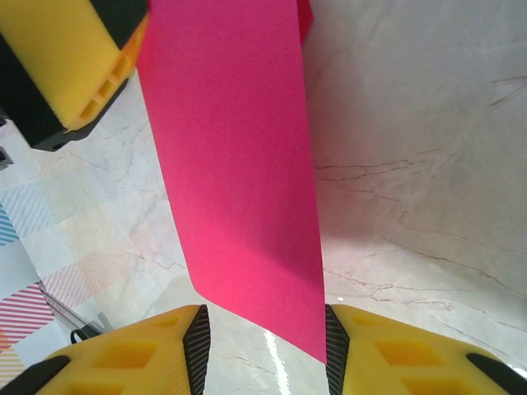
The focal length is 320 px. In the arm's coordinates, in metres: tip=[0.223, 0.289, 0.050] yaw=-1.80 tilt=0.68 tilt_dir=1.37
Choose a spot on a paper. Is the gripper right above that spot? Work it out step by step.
Paper: at (222, 78)
Going straight down, the gripper lands at: (326, 259)
Offset right in the picture ≈ -0.042 m
Offset up in the picture ≈ 0.060 m
Picture right, in the arm's axes = (cos(yaw), sin(yaw)) = (cos(-1.80), sin(-1.80)) = (-0.227, -0.974)
Picture up, in the arm's axes = (-sin(yaw), cos(yaw)) = (0.974, -0.227)
Move = offset right * picture right + offset up * picture up = -0.042 * (-0.227, -0.974) + 0.060 * (0.974, -0.227) = (0.068, 0.027) m
Target = tip + move = (0.223, 0.289) + (0.068, 0.027) = (0.291, 0.316) m
Length of the move = sqrt(0.068^2 + 0.027^2) = 0.073 m
Lined up (within 0.02 m)? 0.073 >= 0.02, so no
